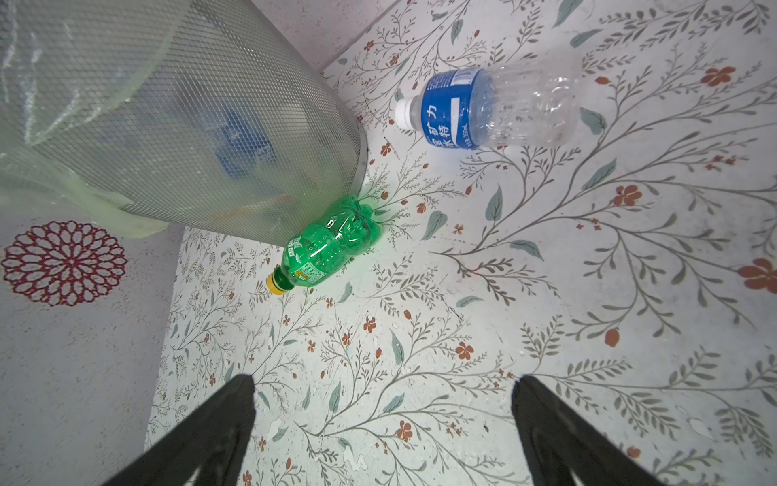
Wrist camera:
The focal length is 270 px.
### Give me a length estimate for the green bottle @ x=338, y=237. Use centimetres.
That's around 16cm.

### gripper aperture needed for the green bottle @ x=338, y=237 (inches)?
It's about 2in across.

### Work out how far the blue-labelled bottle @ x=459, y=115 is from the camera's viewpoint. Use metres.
About 0.23m.

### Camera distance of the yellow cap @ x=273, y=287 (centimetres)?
Close to 34cm.

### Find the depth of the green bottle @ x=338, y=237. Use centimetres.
Around 29cm.

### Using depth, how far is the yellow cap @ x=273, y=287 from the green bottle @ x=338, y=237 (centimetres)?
I get 12cm.

